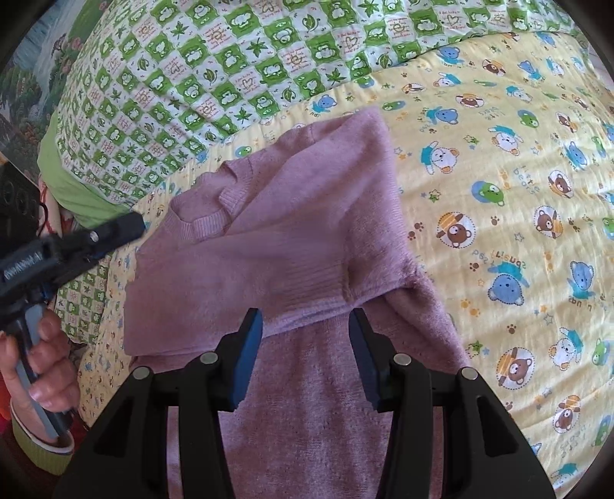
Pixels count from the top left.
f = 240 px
**Which of pixel (441, 403) and pixel (461, 360) is at the greater distance from the camera?
(A) pixel (441, 403) (B) pixel (461, 360)**
(B)

**Taking pixel (384, 196) as the closer one, how much farther is pixel (241, 188)?
(A) 8.1 in (B) 4.4 in**
(B)

**what's the gap in depth from pixel (364, 337) to pixel (474, 215)
(A) 0.6 in (B) 4.3 in (C) 1.2 in (D) 2.2 in**
(D)

**I want to know how far pixel (247, 230) is from the camera.
(A) 5.1 in (B) 2.6 in (C) 9.8 in**
(C)

